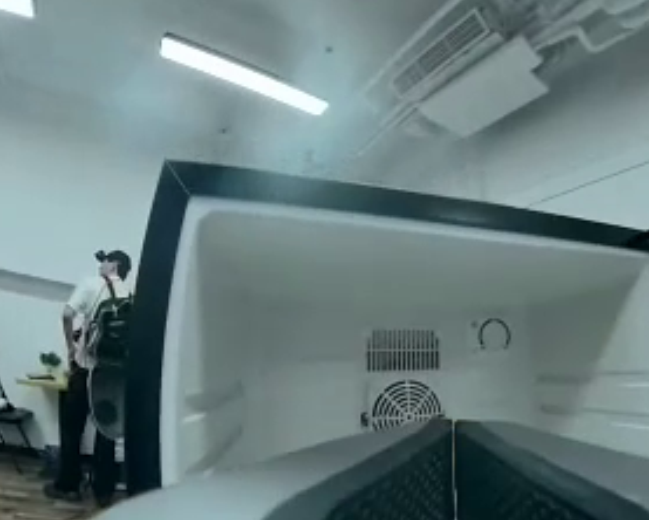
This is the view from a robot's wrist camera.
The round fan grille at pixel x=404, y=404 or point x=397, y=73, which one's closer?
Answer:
The round fan grille at pixel x=404, y=404 is closer.
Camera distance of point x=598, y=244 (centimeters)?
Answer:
Approximately 22.4 centimeters.
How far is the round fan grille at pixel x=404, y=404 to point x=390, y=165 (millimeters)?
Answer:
Approximately 3992 millimeters.
